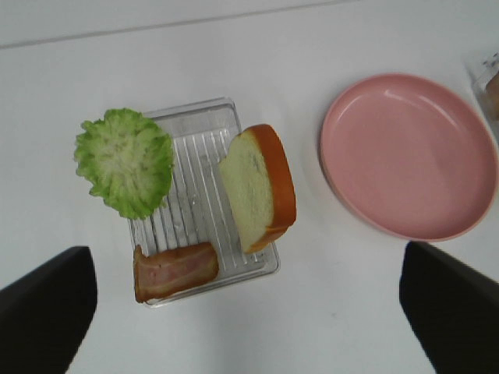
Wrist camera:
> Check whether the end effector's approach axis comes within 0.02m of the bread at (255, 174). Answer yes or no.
No.
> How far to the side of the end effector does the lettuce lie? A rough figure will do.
0.12m left.
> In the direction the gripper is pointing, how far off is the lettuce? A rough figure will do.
~0.27m.
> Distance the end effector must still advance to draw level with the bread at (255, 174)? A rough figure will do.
~0.20m.
